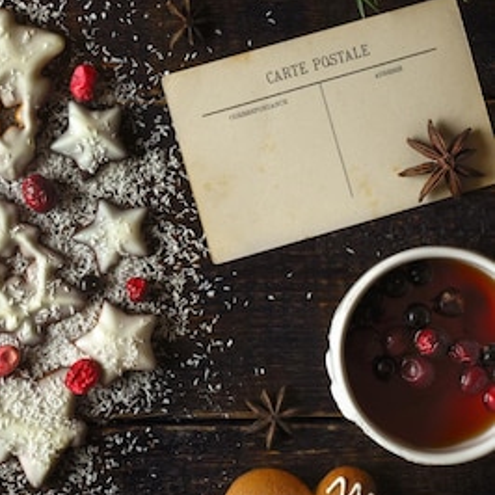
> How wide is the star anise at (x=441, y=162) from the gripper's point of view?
Best guess: 3.6 cm.
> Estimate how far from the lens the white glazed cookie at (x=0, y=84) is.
Looks like 78.6 cm.
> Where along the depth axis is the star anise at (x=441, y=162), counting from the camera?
It's about 78.8 cm away.
